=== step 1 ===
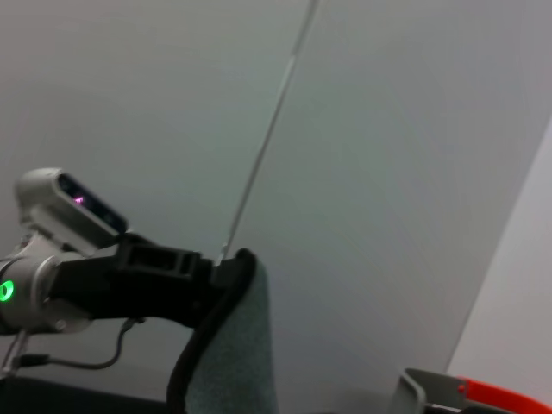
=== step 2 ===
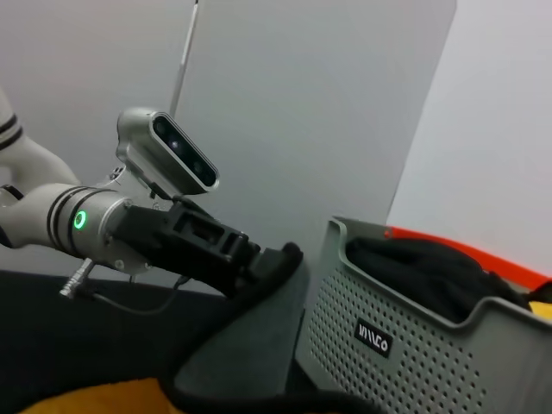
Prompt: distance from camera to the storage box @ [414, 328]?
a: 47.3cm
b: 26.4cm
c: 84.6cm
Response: a

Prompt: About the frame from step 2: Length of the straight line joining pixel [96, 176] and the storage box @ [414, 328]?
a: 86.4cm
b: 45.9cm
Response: b

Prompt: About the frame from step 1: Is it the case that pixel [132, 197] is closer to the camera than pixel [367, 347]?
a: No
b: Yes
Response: b

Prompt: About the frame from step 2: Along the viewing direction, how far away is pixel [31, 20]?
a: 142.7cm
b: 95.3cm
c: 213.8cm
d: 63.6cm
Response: d

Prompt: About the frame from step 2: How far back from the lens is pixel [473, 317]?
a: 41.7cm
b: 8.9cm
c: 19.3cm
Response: a

